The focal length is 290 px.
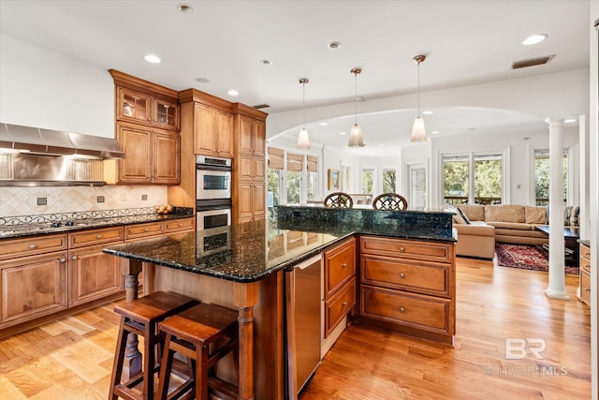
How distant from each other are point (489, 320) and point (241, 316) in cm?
254

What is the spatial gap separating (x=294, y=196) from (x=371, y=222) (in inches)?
177

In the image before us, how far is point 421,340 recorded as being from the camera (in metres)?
2.40

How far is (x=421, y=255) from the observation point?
7.79ft

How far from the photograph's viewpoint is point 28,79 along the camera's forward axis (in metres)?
2.76

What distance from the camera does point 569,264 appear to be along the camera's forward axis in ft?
15.2

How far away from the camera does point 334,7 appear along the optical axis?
2154 millimetres

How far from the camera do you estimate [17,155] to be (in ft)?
9.14

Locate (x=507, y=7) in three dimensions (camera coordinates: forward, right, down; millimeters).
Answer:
(2156, 1566, -1443)

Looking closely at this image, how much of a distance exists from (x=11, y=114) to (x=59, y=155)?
508mm

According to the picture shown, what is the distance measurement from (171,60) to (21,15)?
115 centimetres

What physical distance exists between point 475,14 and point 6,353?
4479mm

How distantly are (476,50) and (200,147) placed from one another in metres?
3.46

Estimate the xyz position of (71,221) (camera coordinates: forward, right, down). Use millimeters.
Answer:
(3084, -2452, 232)

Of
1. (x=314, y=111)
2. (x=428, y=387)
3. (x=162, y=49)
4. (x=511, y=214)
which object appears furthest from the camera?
(x=511, y=214)

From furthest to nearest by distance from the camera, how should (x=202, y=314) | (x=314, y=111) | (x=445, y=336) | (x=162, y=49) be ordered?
(x=314, y=111) → (x=162, y=49) → (x=445, y=336) → (x=202, y=314)

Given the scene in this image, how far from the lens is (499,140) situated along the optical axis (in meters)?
7.22

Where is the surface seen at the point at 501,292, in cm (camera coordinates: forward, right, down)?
(341, 240, 110)

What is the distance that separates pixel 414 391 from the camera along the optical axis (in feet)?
5.91

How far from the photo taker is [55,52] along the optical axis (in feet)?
9.59

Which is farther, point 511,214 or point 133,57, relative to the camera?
point 511,214

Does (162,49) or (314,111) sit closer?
(162,49)

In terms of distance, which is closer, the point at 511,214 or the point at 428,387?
the point at 428,387
